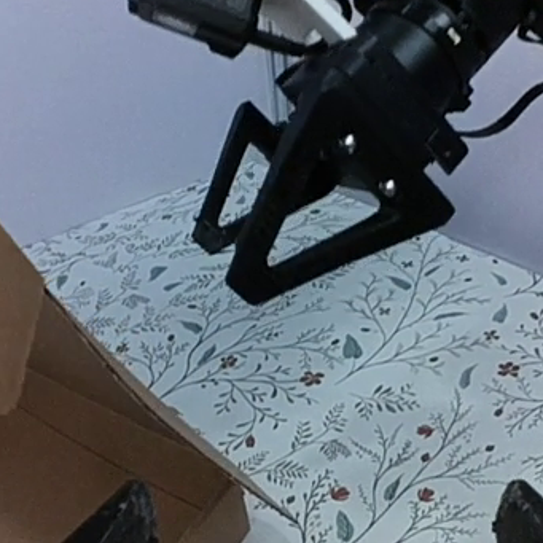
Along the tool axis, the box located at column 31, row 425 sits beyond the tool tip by 21.0 centimeters.
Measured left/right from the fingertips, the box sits 23.5 centimeters left.
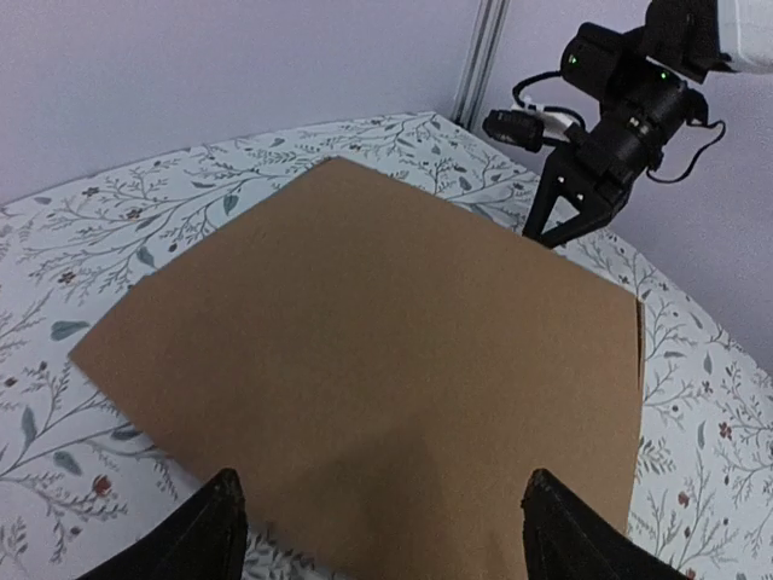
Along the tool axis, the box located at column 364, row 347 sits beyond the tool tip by 16.6 centimeters.
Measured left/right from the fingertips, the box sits 1.4 centimeters left.
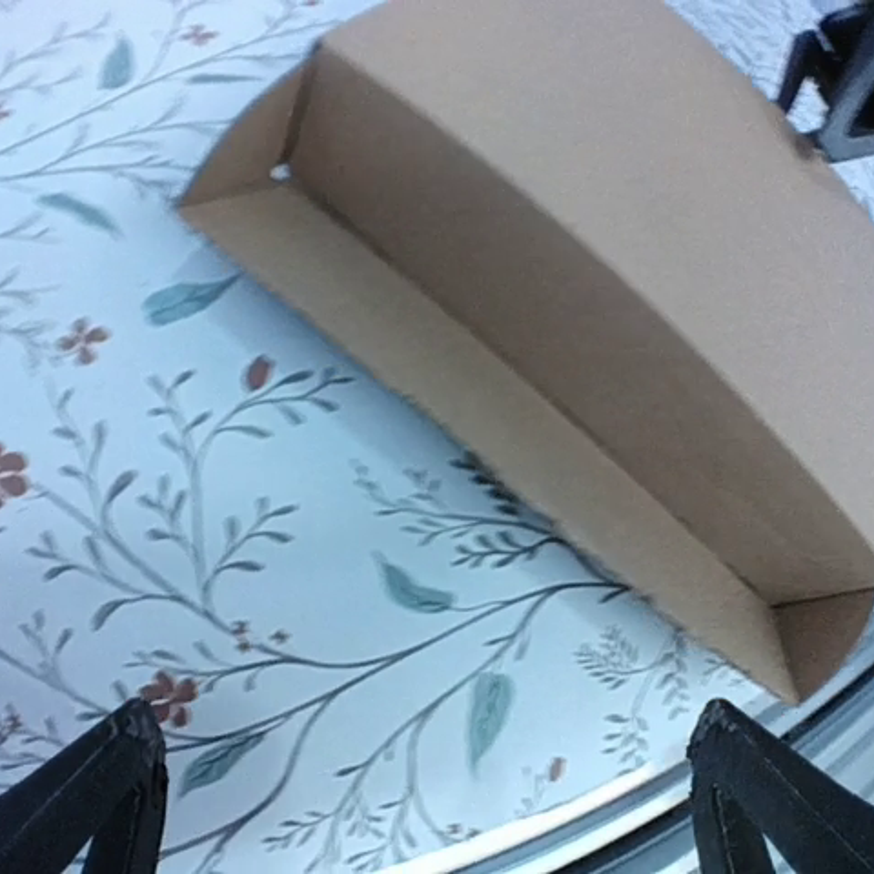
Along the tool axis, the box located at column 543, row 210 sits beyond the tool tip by 10.3 centimeters.
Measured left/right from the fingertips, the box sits 3.0 centimeters right.
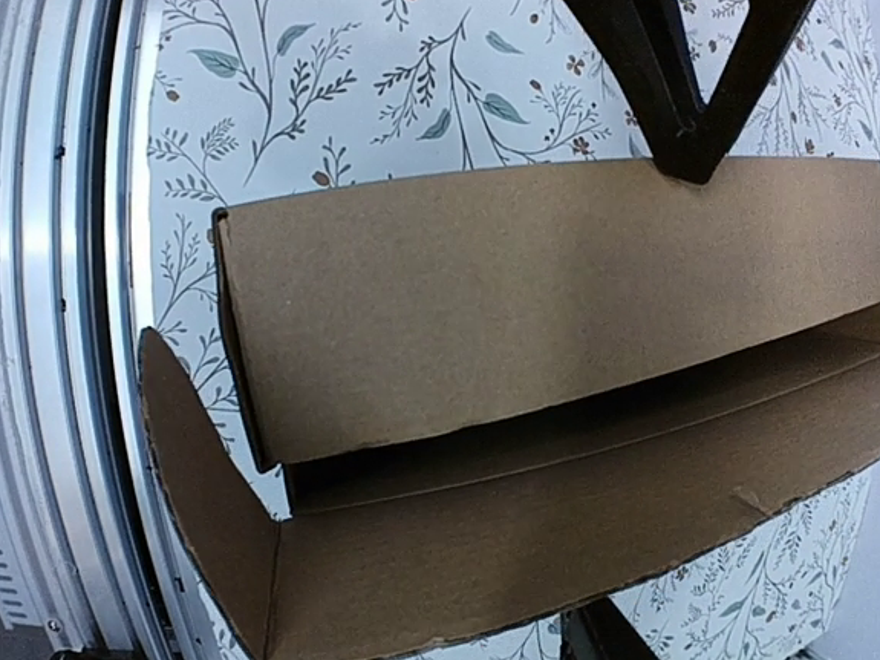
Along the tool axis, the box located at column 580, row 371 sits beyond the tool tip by 4.6 centimeters.
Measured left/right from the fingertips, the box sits 2.9 centimeters right.
